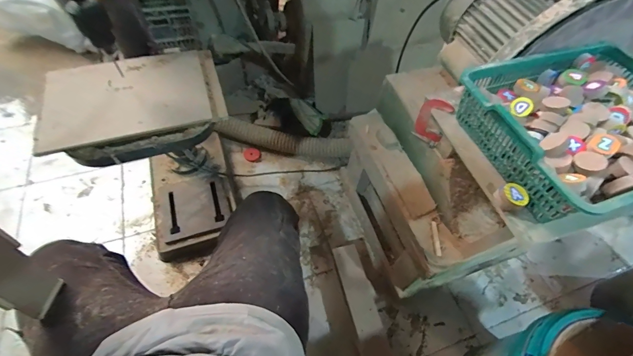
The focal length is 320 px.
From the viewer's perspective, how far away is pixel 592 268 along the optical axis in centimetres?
105.5

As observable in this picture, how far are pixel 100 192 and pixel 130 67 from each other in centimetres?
62.0

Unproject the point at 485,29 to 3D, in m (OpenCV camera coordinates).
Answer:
(0.324, -0.285, 0.605)

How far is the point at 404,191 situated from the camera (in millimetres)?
716

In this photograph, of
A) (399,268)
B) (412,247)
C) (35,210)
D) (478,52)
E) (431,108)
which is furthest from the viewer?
(35,210)

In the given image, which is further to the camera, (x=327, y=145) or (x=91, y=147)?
(x=327, y=145)

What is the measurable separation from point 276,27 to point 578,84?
1.003 m

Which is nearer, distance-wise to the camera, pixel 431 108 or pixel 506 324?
pixel 431 108

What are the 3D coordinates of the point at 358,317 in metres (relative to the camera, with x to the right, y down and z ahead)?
(0.108, 0.357, 0.803)

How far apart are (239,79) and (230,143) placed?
0.325 meters

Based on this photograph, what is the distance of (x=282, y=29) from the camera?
1.207 m

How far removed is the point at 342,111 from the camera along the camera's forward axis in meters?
1.274

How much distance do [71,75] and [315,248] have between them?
0.741m

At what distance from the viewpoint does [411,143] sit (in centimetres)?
77.9

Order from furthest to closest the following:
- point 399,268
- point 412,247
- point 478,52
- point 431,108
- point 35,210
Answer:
point 35,210 > point 399,268 > point 412,247 > point 478,52 > point 431,108

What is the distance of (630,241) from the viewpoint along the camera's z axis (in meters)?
1.102

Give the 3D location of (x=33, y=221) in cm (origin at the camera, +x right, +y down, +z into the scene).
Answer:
(-86.1, 13.1, 95.9)

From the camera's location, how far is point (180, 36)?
1149mm

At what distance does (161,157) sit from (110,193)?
203 mm

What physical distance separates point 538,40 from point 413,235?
1.357 feet

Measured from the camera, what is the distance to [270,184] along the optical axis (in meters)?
1.132

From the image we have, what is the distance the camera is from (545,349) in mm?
528

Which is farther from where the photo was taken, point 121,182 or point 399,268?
point 121,182
